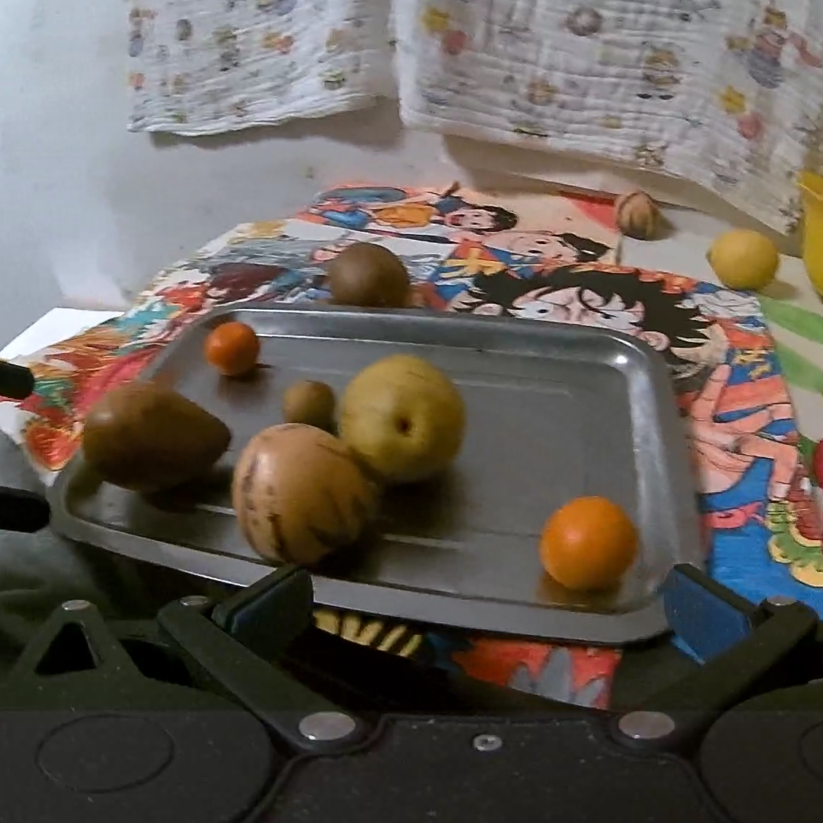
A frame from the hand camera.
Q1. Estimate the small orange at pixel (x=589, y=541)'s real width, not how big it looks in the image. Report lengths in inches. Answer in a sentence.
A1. I'd say 1.3 inches.

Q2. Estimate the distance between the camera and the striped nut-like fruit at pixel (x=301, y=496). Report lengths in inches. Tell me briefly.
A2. About 7.1 inches.

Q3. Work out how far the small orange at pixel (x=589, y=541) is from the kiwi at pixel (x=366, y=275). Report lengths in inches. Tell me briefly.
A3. 9.9 inches or so.

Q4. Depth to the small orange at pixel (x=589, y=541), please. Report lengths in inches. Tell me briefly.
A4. Roughly 7.4 inches.

